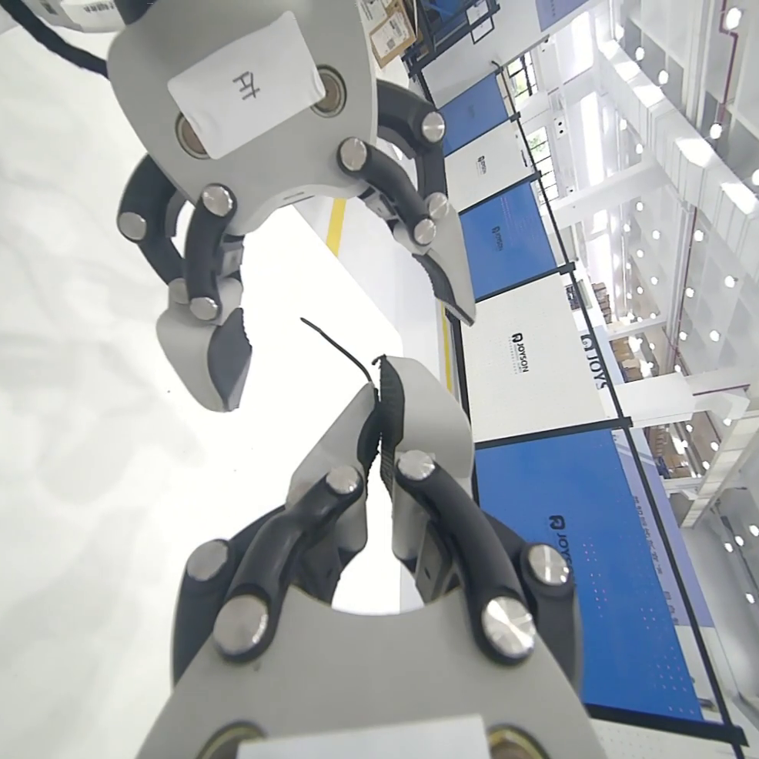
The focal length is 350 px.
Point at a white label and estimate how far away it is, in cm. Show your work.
Position in the image: (259, 80)
Edges: (188, 121), (309, 52)
Size in pixels = sqrt((309 - 188)^2 + (121 - 52)^2) = 139 px
Real size: about 3.9 cm
Distance = focal length * real size / size in pixels = 350 * 3.9 / 139 = 9.8 cm
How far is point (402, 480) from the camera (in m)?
0.08
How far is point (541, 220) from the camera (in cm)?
312.3
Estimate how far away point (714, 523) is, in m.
6.24
